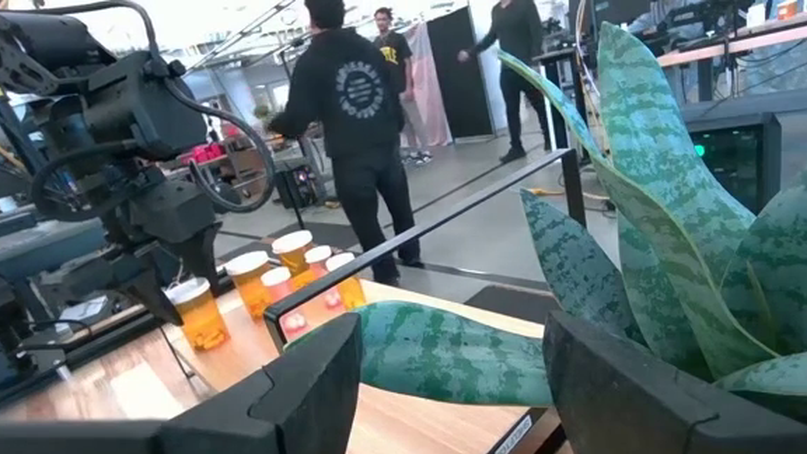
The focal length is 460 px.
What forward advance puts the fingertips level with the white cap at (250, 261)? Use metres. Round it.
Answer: Approximately 0.38 metres.
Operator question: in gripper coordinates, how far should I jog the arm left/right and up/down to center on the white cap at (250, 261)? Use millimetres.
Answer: It's 194 millimetres to the left and 129 millimetres down.
